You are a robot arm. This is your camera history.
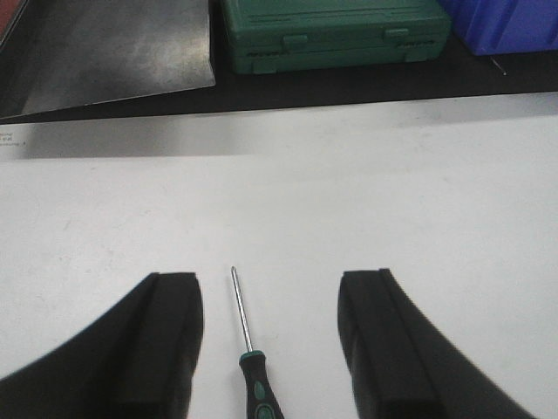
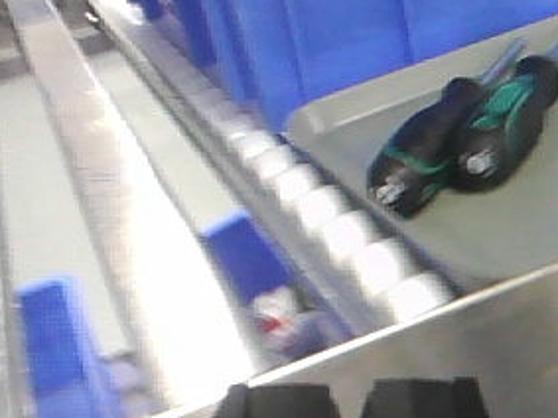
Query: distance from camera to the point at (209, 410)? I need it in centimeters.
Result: 27.4 centimetres
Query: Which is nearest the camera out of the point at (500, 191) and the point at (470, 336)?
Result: the point at (470, 336)
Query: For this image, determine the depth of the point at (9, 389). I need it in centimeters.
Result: 38.7 centimetres
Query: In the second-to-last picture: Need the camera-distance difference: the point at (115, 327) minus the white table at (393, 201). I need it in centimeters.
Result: -47.4 centimetres
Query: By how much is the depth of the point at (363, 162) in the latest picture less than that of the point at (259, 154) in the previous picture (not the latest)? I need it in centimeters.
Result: 14.3 centimetres
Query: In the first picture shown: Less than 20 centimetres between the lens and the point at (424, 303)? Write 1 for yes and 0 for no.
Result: 0
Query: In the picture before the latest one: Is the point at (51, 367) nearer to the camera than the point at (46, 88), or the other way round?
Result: the point at (51, 367)
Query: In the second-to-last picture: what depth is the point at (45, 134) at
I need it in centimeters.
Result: 62.9 centimetres
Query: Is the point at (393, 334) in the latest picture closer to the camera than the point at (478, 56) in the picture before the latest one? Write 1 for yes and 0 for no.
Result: 1
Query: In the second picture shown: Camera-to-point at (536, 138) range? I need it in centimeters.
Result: 42.1 centimetres
